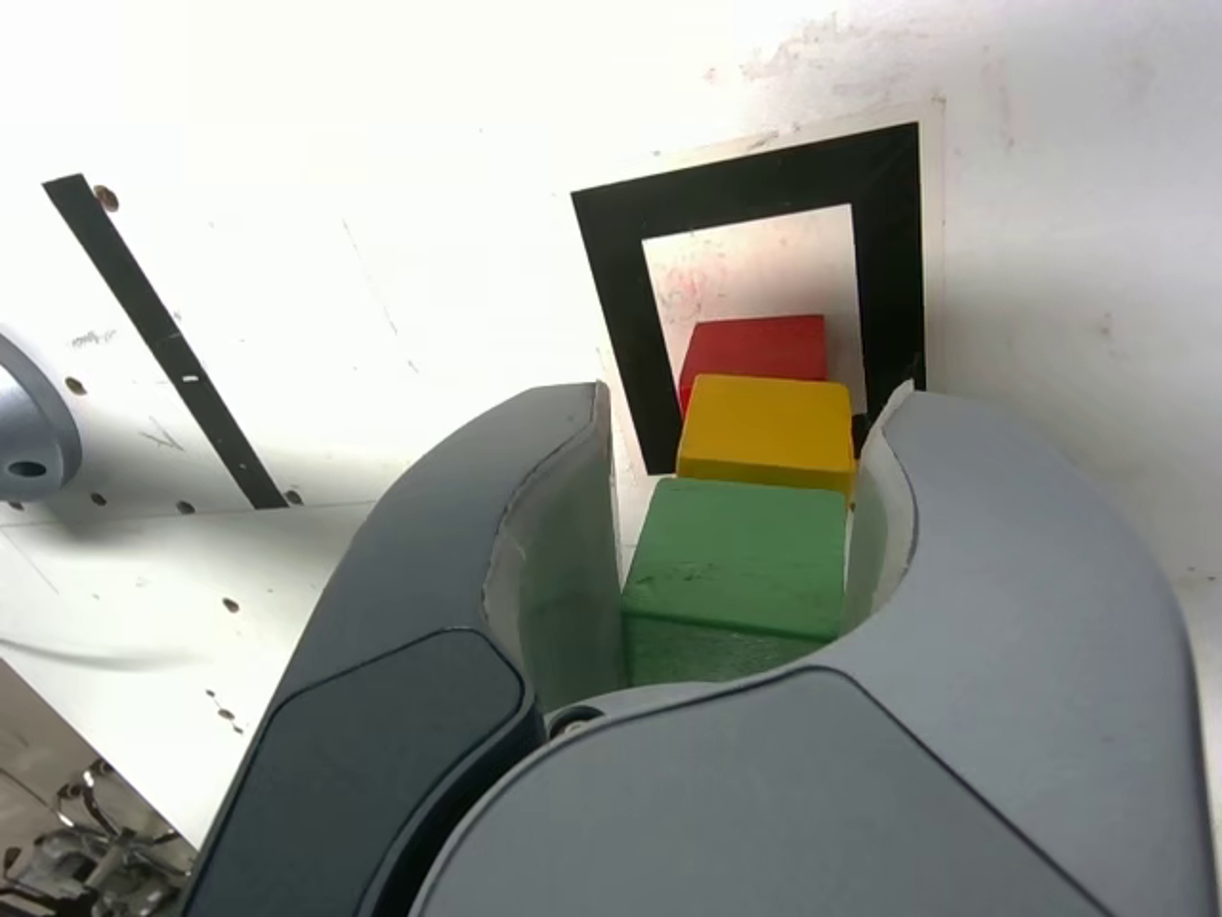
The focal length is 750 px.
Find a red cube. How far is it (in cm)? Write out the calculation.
Location: (755, 348)
Opposite edges: (682, 370), (826, 352)
Size in the image = sqrt((826 - 682)^2 + (370 - 352)^2) = 145 px
Physical size: about 4.1 cm
Depth = focal length * physical size / size in the image = 750 * 4.1 / 145 = 21.2 cm
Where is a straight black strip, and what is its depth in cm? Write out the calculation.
Location: (163, 344)
Opposite edges: (61, 180), (275, 508)
Size in the image = sqrt((275 - 61)^2 + (508 - 180)^2) = 392 px
Physical size: about 14.8 cm
Depth = focal length * physical size / size in the image = 750 * 14.8 / 392 = 28.3 cm
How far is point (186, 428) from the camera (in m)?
0.321
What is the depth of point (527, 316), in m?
0.251
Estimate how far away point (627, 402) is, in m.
0.263
